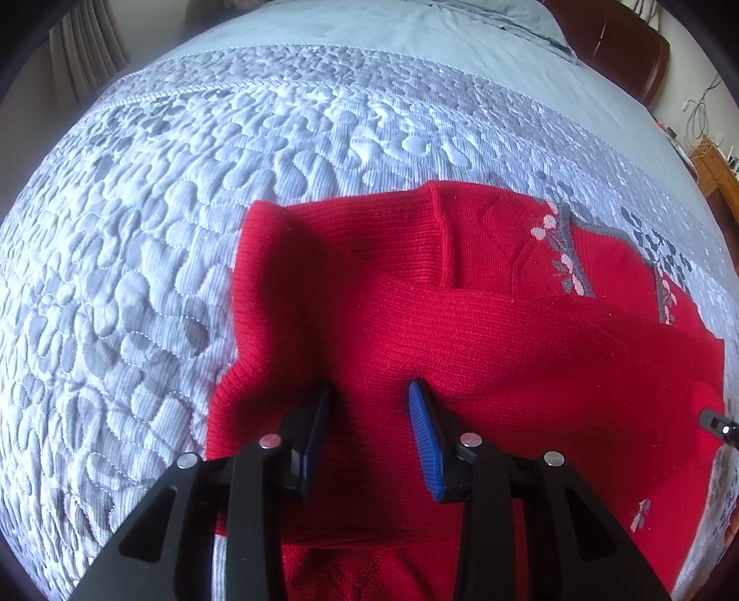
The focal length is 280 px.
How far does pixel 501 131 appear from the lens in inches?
7.99

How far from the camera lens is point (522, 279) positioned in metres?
0.14

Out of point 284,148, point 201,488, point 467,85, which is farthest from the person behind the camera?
point 467,85

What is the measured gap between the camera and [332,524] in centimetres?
8.5

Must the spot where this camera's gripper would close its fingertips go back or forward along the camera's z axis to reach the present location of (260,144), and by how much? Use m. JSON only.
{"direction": "forward", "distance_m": 0.021}

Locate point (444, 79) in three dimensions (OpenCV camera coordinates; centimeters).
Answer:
(8.7, -27.0, 23.2)

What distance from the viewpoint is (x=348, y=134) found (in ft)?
0.54

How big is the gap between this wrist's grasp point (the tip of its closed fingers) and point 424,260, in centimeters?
6.7

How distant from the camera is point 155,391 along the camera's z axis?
9.4 centimetres

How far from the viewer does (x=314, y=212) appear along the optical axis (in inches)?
5.07

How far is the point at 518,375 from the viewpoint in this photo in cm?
10.6

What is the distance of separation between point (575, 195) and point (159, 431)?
13.22 inches

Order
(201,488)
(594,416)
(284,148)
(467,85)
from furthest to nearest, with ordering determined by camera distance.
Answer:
(467,85) > (284,148) > (594,416) > (201,488)

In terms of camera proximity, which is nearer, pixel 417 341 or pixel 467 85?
pixel 417 341

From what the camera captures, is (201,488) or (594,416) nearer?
(201,488)

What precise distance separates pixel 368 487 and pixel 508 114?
350mm

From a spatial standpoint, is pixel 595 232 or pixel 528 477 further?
pixel 595 232

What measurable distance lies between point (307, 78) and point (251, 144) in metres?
0.12

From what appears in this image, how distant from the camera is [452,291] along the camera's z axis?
12.0cm

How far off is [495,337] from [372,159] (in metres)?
0.13

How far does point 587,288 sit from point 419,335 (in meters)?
0.13

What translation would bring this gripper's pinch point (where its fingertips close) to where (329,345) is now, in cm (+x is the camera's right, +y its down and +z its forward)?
(-1.5, -2.3, -1.9)

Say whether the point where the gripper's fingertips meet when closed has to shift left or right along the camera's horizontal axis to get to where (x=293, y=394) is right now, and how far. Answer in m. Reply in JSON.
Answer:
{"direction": "left", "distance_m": 0.028}

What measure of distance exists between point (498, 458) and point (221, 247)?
142 millimetres

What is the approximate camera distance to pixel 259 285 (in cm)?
9.6

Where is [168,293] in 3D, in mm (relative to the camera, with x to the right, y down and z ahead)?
(-95, -10, 110)

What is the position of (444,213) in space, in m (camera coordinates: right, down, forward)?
(0.040, -0.054, 0.141)
